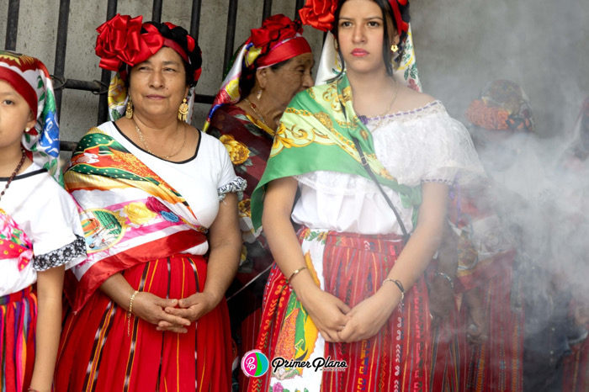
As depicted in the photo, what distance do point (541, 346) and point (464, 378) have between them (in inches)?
29.3

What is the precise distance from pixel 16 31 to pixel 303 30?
7.34 feet

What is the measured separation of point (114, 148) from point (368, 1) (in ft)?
3.95

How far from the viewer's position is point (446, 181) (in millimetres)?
5105

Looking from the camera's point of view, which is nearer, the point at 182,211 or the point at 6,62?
the point at 6,62

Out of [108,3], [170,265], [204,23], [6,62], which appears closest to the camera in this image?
[6,62]

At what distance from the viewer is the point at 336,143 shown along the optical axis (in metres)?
5.11

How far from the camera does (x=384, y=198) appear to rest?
5027 millimetres

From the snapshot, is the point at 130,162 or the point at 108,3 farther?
the point at 108,3

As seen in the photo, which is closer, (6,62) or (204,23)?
(6,62)

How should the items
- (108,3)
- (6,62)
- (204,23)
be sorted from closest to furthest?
1. (6,62)
2. (108,3)
3. (204,23)

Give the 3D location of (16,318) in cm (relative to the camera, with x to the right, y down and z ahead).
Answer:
(-91, 40, 458)

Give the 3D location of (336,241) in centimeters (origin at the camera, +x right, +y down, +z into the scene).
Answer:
(15, 16, 504)

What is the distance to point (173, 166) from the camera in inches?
227

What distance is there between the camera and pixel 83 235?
489 cm

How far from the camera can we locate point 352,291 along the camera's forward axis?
16.2ft

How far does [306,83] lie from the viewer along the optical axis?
291 inches

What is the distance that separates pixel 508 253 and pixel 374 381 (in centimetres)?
241

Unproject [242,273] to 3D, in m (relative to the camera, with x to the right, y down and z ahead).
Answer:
(-0.24, 0.36, 6.47)

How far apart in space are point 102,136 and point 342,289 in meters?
1.33

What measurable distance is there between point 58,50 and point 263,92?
1.15 meters

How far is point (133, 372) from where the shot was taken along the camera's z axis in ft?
17.3

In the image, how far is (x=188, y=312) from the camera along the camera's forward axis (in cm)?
536
